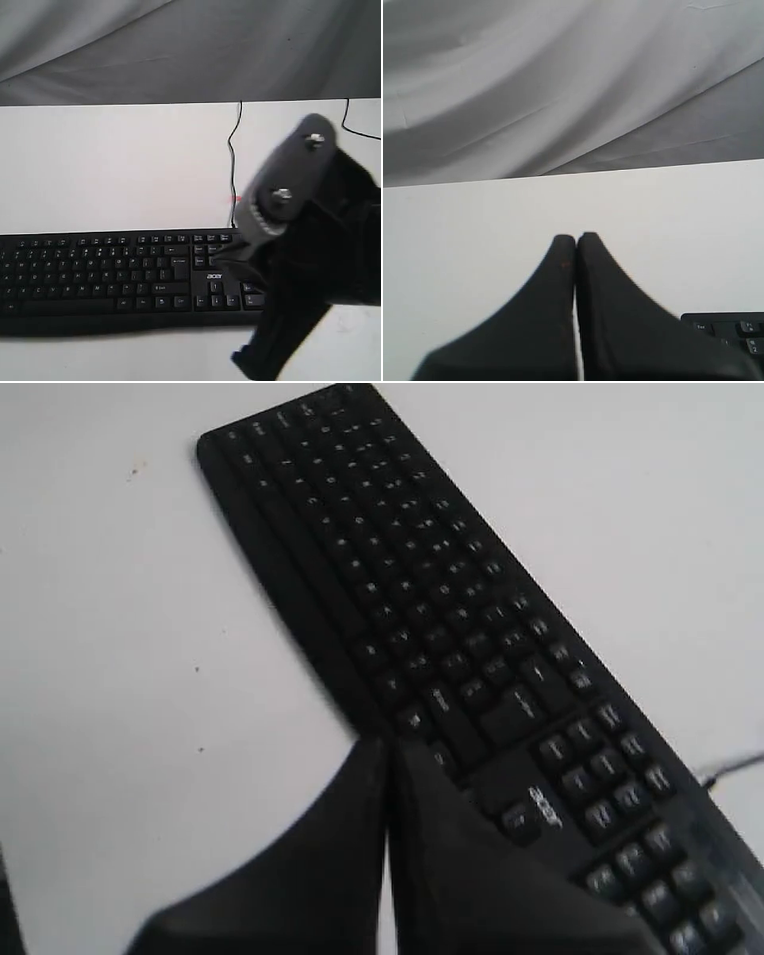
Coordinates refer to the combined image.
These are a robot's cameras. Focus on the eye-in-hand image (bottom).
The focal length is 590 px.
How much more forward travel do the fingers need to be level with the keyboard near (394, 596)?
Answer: 24 cm.
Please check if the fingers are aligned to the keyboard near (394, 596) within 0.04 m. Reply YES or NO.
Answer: YES.
